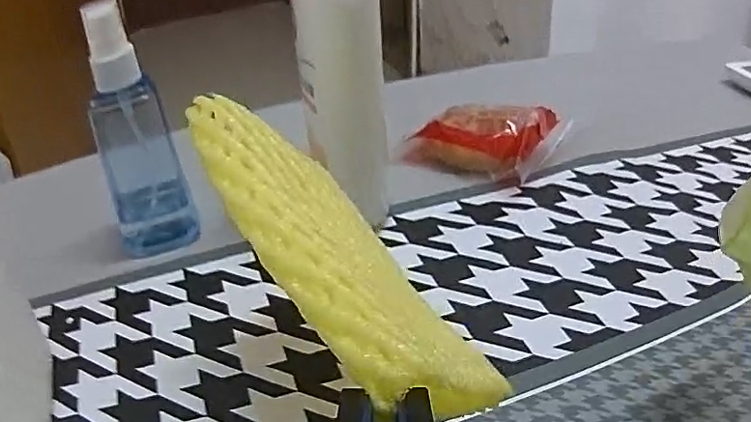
Operator: To push the red snack packet seen at [508, 144] away from the blue spray bottle seen at [154, 205], which side of the red snack packet seen at [508, 144] does my hand go on, right or left, from the camera's view?
Robot: Left
Operator: If a detector's box for the blue spray bottle seen at [154, 205] landed squarely on the red snack packet seen at [508, 144], is the box displaced to the right or left of where it belongs?
Robot: Right
